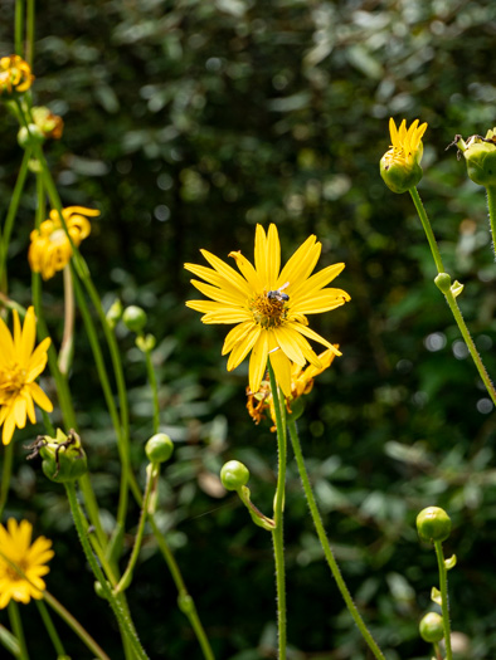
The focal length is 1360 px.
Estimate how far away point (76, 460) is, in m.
0.56
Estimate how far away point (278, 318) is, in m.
0.57
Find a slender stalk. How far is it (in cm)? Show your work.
Pixel: (280, 514)
Edge pixels: (270, 361), (282, 658)
Size in the image = sqrt((282 - 270)^2 + (658 - 361)^2) = 297 px
True size ≈ 11.7 cm
Depth = focal length * true size / size in the image = 1360 * 11.7 / 297 = 53.6 cm
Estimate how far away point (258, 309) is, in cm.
57.1
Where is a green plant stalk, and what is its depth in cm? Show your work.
Pixel: (326, 544)
Edge pixels: (288, 424), (377, 658)
Size in the image = sqrt((377 - 288)^2 + (658 - 424)^2) = 250 px
True size ≈ 10.1 cm
Depth = focal length * true size / size in the image = 1360 * 10.1 / 250 = 54.9 cm
